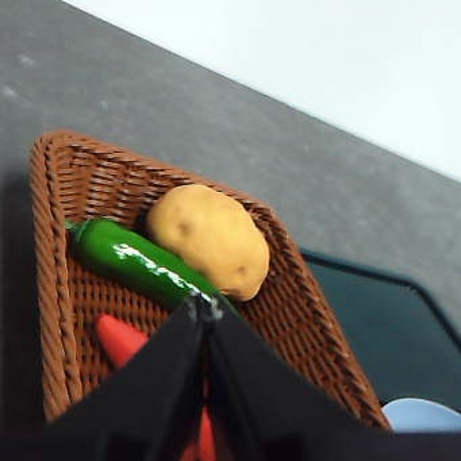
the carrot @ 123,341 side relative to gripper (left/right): Left.
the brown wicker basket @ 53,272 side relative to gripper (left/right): Left.
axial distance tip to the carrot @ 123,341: 0.154m.
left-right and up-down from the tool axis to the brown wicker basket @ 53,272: Left by 0.071m, down by 0.066m.
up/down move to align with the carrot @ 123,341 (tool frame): Down by 0.112m.
